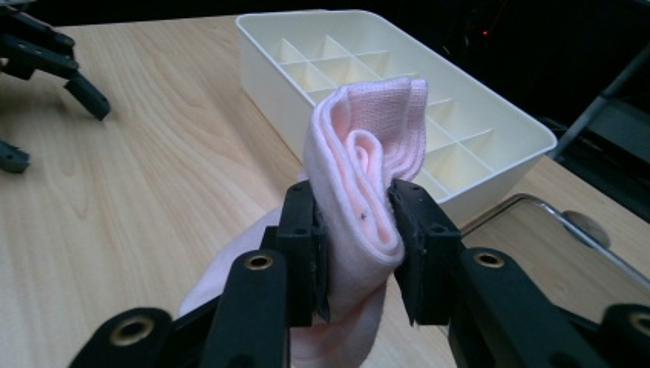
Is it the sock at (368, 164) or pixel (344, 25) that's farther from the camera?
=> pixel (344, 25)
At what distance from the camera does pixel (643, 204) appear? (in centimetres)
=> approx. 142.1 centimetres
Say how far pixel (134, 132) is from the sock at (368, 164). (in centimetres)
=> approx. 29.3 centimetres
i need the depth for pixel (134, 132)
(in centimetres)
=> approx. 31.4 centimetres
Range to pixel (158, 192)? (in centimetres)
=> approx. 27.1 centimetres
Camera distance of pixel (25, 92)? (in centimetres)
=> approx. 32.3 centimetres
